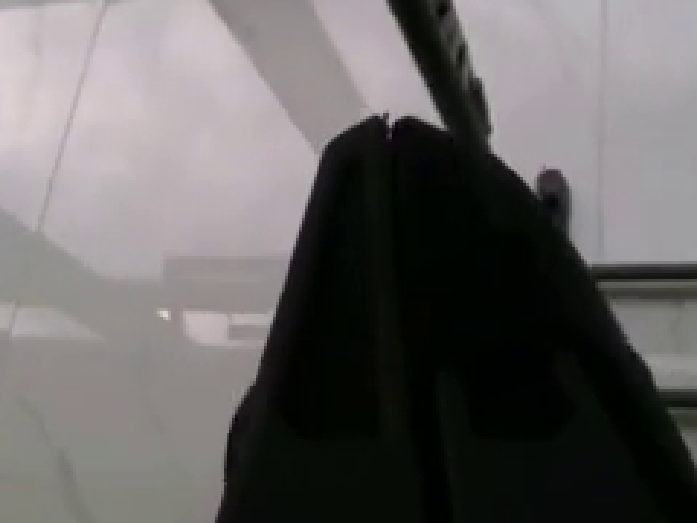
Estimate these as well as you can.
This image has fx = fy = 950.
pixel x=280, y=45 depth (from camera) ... 1.406 metres
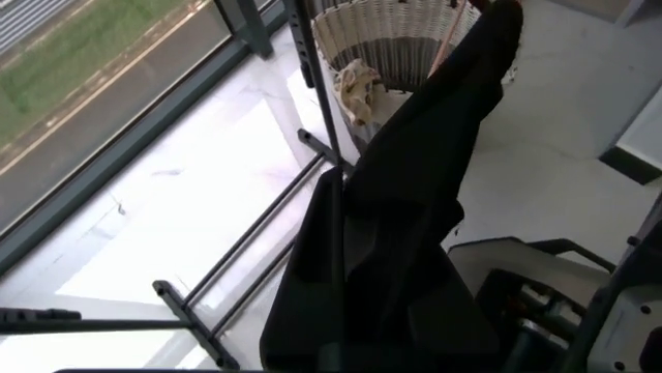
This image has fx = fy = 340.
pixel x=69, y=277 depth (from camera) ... 1.259 metres
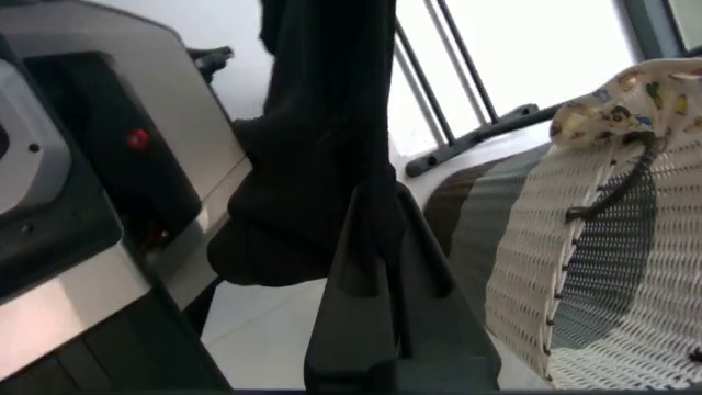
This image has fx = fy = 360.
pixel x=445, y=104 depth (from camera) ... 0.914 metres
